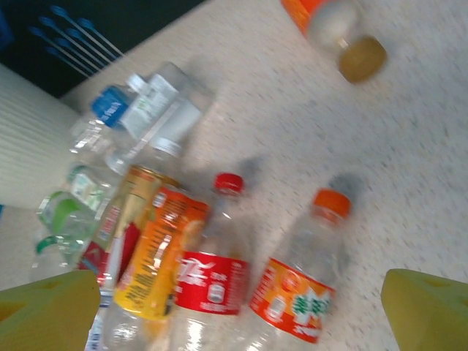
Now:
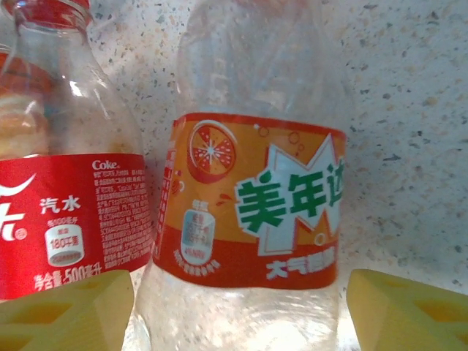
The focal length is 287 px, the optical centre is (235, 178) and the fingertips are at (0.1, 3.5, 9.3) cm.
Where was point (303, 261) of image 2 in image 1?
[308, 330]
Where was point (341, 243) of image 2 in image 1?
[323, 328]
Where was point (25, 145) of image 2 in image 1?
[209, 248]
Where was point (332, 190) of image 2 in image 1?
[325, 309]
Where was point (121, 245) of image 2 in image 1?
[234, 301]
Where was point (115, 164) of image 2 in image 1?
[240, 265]
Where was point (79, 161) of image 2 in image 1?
[230, 261]
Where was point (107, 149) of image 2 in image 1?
[238, 258]
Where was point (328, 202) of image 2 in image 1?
[322, 312]
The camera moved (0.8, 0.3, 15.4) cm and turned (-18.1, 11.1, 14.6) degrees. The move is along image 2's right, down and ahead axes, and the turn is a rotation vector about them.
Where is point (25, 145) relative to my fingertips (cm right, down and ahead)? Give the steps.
Match in image 1: (209, 248)
Lens distortion: small
Without the rotation = (209, 248) rotated by (18.1, -11.1, -14.6) degrees = (160, 169)
Shift in x = 160 - 25 = 135 px
Pixels from centre = 160 - 235 = -75 px
Depth = (focal length × move right - pixels from centre × move ahead) / shift = (287 × 0.8 - (-75) × 15.4) / 135 = (229.6 - (-1155)) / 135 = 1384.6 / 135 = 10.3 cm
Right of the camera = (x - centre x) × depth / focal length = (25 - 235) × 10.3 / 287 = -7.5 cm
Down from the camera = (y - centre y) × depth / focal length = (145 - 178) × 10.3 / 287 = -1.2 cm
From the fingertips = (right, down, depth) - fingertips = (-7.5, -1.2, 10.3) - (0.1, 3.5, 9.3) = (-7.6, -4.7, 1.0) cm
Would the fingertips close on that exact spot? no
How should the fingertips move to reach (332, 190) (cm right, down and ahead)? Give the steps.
Match in image 1: (325, 309)
Lens distortion: small
Without the rotation = (325, 309) rotated by (18.1, -11.1, -14.6) degrees = (278, 191)
Shift in x = 278 - 332 = -54 px
Pixels from centre = 278 - 235 = 43 px
Depth = (focal length × move right - pixels from centre × move ahead) / shift = (287 × 0.8 - 43 × 15.4) / (-54) = (229.6 - 662.2) / (-54) = -432.6 / (-54) = 8.0 cm
Right of the camera = (x - centre x) × depth / focal length = (332 - 235) × 8.0 / 287 = 2.7 cm
Down from the camera = (y - centre y) × depth / focal length = (190 - 178) × 8.0 / 287 = 0.3 cm
From the fingertips = (right, down, depth) - fingertips = (2.7, 0.3, 8.0) - (0.1, 3.5, 9.3) = (2.6, -3.2, -1.3) cm
Would the fingertips close on that exact spot? no
